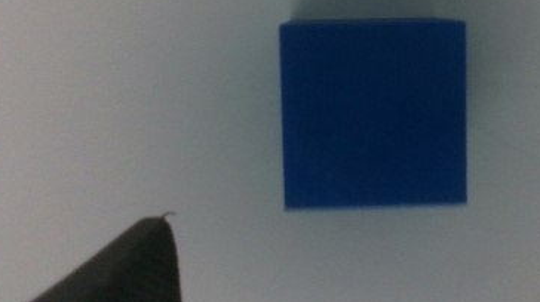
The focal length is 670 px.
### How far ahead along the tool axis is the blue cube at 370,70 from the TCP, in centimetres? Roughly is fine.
The gripper's remaining advance to be level with the blue cube at 370,70 is 7 centimetres.

